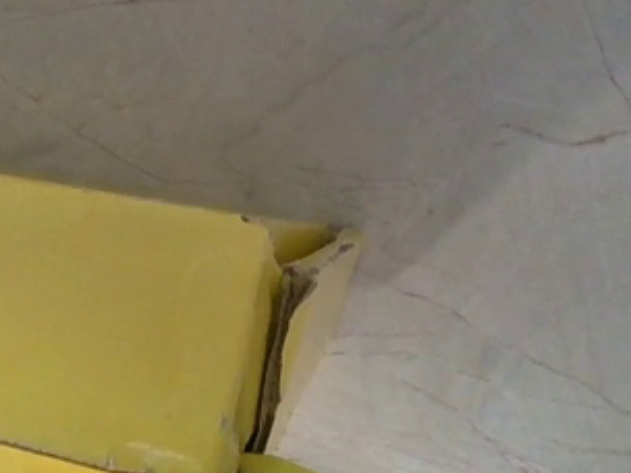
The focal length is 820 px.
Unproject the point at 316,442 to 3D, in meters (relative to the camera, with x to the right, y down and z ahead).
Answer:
(0.000, 0.058, 0.236)

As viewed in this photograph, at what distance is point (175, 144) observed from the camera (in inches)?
8.74

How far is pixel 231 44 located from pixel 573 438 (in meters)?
0.138

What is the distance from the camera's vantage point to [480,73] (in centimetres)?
20.9

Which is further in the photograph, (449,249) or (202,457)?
(449,249)

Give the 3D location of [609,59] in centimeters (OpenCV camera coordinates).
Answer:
(7.1, -4.3, 20.5)

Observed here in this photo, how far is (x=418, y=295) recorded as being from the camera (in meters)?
0.223

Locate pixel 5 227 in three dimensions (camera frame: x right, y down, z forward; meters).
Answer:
(-0.038, -0.001, 0.095)

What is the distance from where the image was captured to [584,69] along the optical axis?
0.675 ft

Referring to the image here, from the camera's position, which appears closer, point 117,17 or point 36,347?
point 36,347

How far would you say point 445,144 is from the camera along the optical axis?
214mm

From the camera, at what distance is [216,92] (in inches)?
8.57

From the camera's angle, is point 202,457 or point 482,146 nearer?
point 202,457

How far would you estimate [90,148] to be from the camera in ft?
0.739

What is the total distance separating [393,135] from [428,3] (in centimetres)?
3.5

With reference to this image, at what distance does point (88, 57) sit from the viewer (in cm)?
22.0

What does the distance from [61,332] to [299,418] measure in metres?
0.152

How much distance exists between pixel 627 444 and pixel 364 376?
0.229 ft

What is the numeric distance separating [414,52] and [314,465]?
0.118 metres

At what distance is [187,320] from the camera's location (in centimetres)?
9.1

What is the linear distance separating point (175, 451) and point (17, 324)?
23mm
